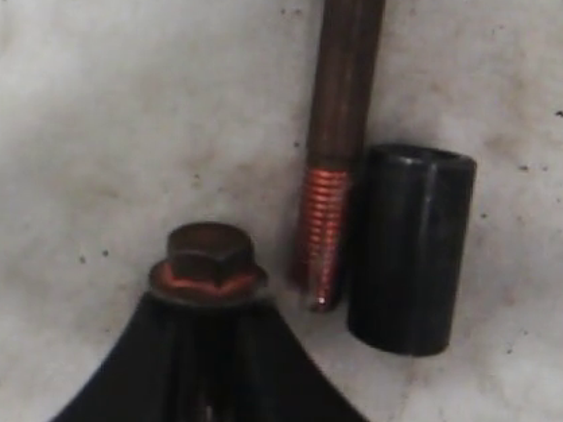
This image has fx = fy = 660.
(1) How far off is the short black cylindrical sleeve from whoever took this picture?
Solution: 0.111 m
(2) Actual length of the short black cylindrical sleeve, please.
Solution: 0.036 m
(3) What's the range from the camera to the rusty brown hexagon-head bolt?
Solution: 0.110 m
